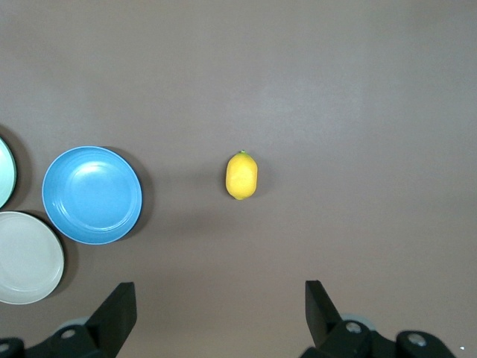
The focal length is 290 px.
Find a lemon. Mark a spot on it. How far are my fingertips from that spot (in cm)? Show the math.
Where the fingertips would meet: at (221, 285), depth ≈ 16.4 cm
Lemon: at (241, 176), depth ≈ 52.4 cm
Ahead = object depth - fingertip depth = 52.4 - 16.4 = 36.0 cm
Right of the fingertips ≈ 1.3 cm
Down from the fingertips ≈ -6.7 cm
Distance = sqrt(ahead^2 + right^2 + down^2) = sqrt(36.0^2 + 1.3^2 + (-6.7)^2) = 36.6 cm
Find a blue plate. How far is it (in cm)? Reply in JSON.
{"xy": [92, 195], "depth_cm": 58.4}
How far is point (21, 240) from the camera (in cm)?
59.6
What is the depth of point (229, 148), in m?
0.58
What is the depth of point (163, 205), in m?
0.60
